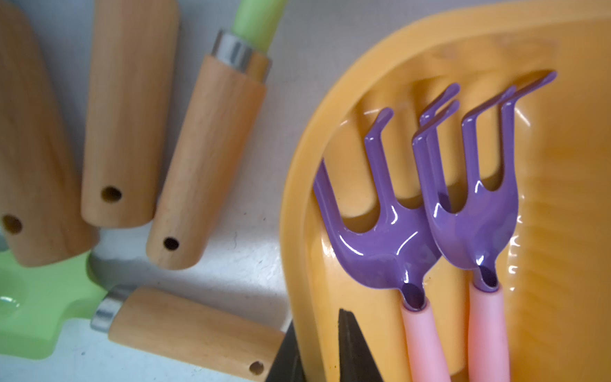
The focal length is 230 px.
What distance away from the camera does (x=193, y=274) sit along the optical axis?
120mm

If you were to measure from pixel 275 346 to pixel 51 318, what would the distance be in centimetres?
9.7

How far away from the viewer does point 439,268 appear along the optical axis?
133 millimetres

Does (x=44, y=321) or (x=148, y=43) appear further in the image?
(x=44, y=321)

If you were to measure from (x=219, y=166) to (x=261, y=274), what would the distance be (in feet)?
0.22

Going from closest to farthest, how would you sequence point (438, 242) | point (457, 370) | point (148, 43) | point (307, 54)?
point (148, 43)
point (307, 54)
point (438, 242)
point (457, 370)

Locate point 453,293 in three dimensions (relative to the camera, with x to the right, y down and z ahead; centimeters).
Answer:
(9.1, 5.9, 14.0)

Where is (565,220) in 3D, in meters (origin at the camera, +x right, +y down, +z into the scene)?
(0.139, 0.015, 0.118)

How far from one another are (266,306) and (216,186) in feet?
0.26

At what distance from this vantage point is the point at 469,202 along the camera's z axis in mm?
120

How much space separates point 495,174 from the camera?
4.76 inches

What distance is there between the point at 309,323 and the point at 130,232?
0.09 meters

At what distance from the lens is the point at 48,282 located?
4.01 inches

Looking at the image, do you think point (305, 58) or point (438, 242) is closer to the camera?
point (305, 58)

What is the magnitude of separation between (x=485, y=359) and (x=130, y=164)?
0.21m

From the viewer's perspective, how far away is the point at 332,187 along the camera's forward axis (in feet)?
0.37

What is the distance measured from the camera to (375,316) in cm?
13.4

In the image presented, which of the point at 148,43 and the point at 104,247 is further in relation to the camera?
the point at 104,247

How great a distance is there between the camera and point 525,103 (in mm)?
111

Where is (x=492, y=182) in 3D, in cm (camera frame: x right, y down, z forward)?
(10.1, -0.4, 12.2)

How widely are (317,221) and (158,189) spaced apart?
6.7 centimetres

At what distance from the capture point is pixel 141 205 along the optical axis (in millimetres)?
88

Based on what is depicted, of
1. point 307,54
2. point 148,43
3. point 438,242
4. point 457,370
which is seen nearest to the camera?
point 148,43
